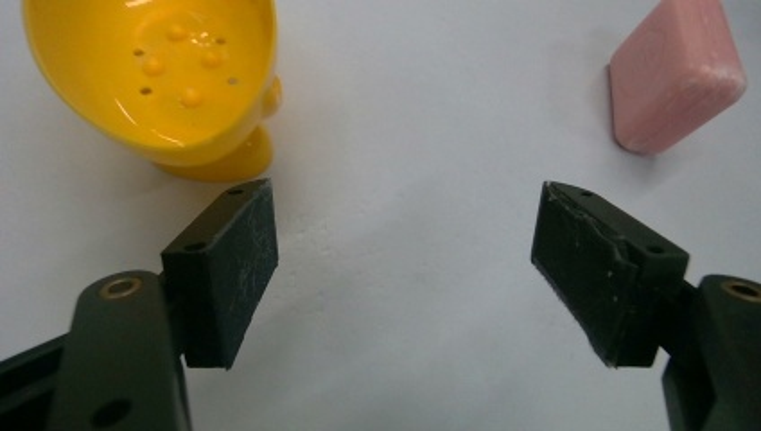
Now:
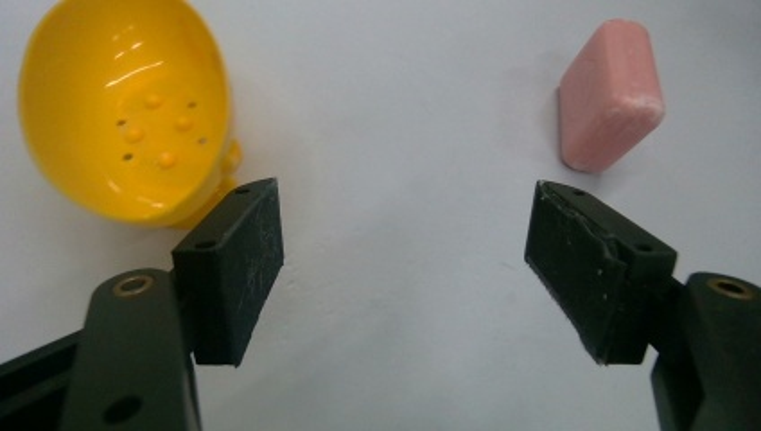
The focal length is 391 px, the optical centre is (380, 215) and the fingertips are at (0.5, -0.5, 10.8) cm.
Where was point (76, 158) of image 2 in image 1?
[86, 81]
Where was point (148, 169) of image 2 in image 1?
[168, 106]
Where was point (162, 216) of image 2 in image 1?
[182, 157]
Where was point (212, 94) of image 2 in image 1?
[245, 32]
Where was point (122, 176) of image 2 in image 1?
[139, 111]
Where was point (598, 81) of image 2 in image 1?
[668, 51]
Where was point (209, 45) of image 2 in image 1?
out of view
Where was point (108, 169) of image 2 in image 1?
[123, 101]
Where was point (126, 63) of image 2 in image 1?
out of view
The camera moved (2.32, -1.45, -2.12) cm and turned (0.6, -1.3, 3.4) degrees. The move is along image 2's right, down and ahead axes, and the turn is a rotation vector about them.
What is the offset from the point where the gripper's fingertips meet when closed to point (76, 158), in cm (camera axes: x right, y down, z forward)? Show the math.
Match in image 1: (86, 81)
Lens distortion: small
Corrected for the turn = (86, 81) rotated by (-0.6, 1.3, -3.4) degrees = (93, 105)
Shift in y = 105 - 158 = -53 px
Pixels from centre = 105 - 215 = -110 px
Depth = (focal length · move down - pixels from centre · move ahead) / shift = (391 · (-1.45) - (-110) · (-2.12)) / (-53) = (-566.95 - 233.2) / (-53) = -800.15 / (-53) = 15.1 cm
Right of the camera ≈ -11.9 cm
Down from the camera ≈ -2.2 cm
Offset = (right, down, depth) - fingertips = (-11.9, -2.2, 15.1) - (0.5, -0.5, 10.8) = (-12.4, -1.7, 4.3) cm
Between the fingers? no
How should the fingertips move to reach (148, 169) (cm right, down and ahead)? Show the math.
Match in image 1: (168, 106)
Lens distortion: small
Corrected for the turn = (168, 106) rotated by (-0.6, 1.3, -3.4) degrees = (174, 124)
Shift in y = 124 - 169 = -45 px
Pixels from centre = 124 - 215 = -91 px
Depth = (focal length · move down - pixels from centre · move ahead) / shift = (391 · (-1.45) - (-91) · (-2.12)) / (-45) = (-566.95 - 192.92) / (-45) = -759.87 / (-45) = 16.9 cm
Right of the camera ≈ -10.2 cm
Down from the camera ≈ -2.0 cm
Offset = (right, down, depth) - fingertips = (-10.2, -2.0, 16.9) - (0.5, -0.5, 10.8) = (-10.7, -1.5, 6.1) cm
Between the fingers? no
